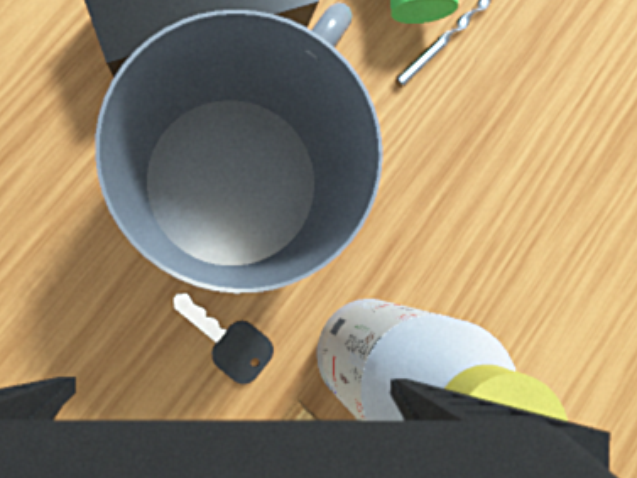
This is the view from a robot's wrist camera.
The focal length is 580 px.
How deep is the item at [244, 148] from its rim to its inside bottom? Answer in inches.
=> 3.2 inches
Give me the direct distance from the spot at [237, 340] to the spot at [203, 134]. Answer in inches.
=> 3.6 inches
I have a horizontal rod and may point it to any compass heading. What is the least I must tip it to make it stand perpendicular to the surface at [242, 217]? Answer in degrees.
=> 90°
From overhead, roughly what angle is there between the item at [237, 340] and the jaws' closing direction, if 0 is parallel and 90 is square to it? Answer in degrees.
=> 39°
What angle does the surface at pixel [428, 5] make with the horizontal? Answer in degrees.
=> 90°
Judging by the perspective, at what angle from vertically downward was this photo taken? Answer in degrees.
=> 11°
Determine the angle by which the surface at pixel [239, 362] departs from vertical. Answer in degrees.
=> 90°
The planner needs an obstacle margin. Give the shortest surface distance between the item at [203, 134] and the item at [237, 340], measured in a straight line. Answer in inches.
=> 0.6 inches
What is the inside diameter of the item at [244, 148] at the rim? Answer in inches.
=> 3.4 inches
